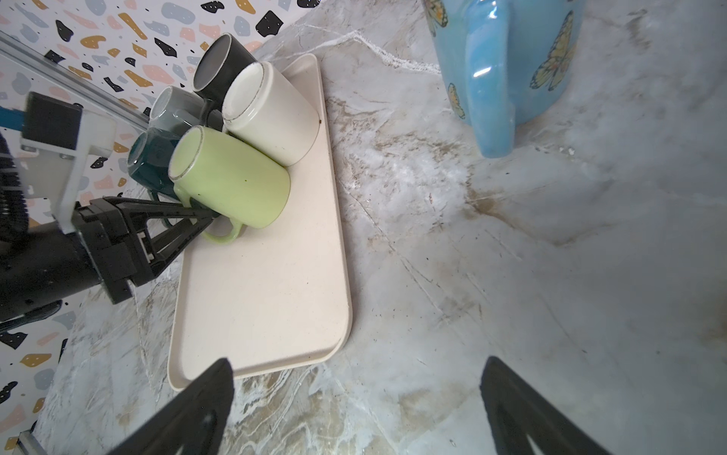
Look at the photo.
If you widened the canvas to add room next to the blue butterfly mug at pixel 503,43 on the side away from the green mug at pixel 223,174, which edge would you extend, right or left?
right

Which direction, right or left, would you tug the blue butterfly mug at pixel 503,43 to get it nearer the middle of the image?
left

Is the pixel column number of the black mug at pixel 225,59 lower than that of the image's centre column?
yes

